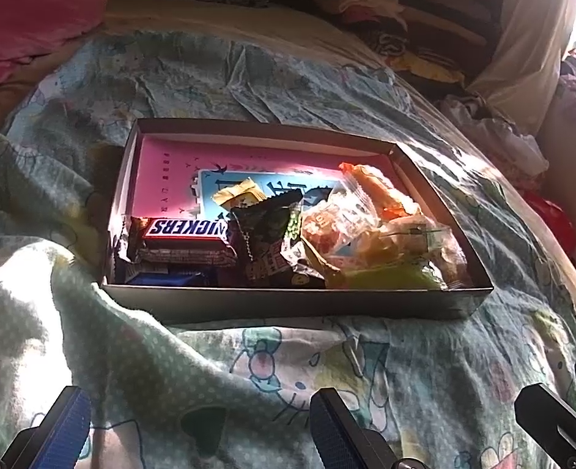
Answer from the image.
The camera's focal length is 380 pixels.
Compute the depth of the surface at (156, 326) in camera coordinates. Roughly is fine. Answer: 7 inches
what is distance of the surface at (328, 361) to the camera
Roughly is fine. Answer: 9 inches
What is the direct line distance between the surface at (328, 361) and the surface at (272, 220)? Roughly is fine. Answer: 4 inches
The surface at (272, 220) is how far from the camera? Roughly is fine. Answer: 10 inches
Camera-to-surface at (257, 408) range? Roughly is fine. Answer: 7 inches
i need the depth for the surface at (317, 314)
Roughly is fine. Answer: 10 inches
Less than 13 inches between the lens and the surface at (180, 65)? Answer: No
Report the depth value at the surface at (377, 440). Roughly is fine. Answer: 3 inches
